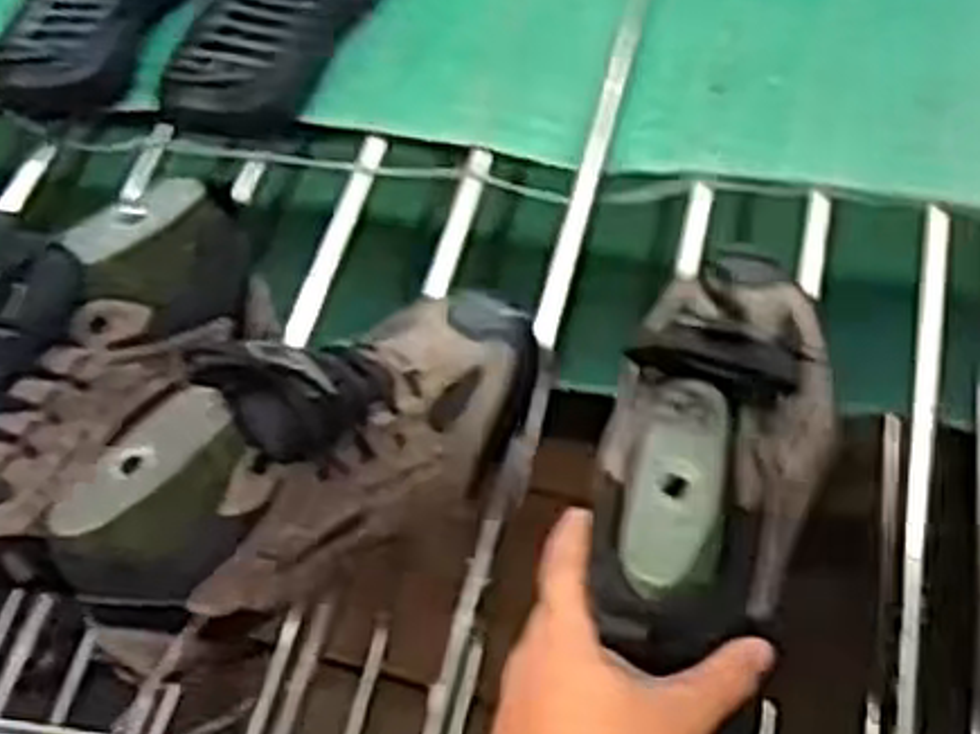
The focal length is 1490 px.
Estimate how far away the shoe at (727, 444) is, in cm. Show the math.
Edge pixels: (770, 265), (649, 674)
Actual span across the view ~ 19.1 cm
Span in pixels = sqrt((770 - 649)**2 + (674 - 265)**2) = 427 px
Depth = focal length * actual span / span in pixels = 1490 * 19.1 / 427 = 66.6 cm
